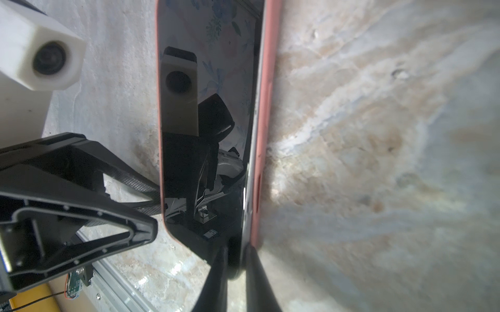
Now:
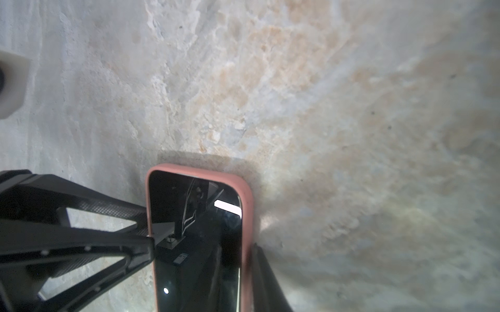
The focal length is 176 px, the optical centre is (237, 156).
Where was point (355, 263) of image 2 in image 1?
[429, 8]
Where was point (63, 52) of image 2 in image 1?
out of view
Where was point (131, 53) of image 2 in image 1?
out of view
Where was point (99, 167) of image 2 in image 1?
[105, 41]
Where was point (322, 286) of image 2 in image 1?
[370, 72]
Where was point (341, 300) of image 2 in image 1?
[399, 82]
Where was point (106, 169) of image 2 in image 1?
[112, 40]
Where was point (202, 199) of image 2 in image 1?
moved
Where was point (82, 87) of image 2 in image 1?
out of view
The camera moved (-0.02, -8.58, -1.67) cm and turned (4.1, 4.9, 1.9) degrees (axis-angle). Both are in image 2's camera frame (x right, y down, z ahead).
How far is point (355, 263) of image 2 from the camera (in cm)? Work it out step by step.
In image 1: (429, 8)
Lens distortion: small, but non-square pixels can throw off triangulation
Depth: about 7.9 cm
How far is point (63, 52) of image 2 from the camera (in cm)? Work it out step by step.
In image 1: out of view, so can't triangulate
Depth: about 16.0 cm
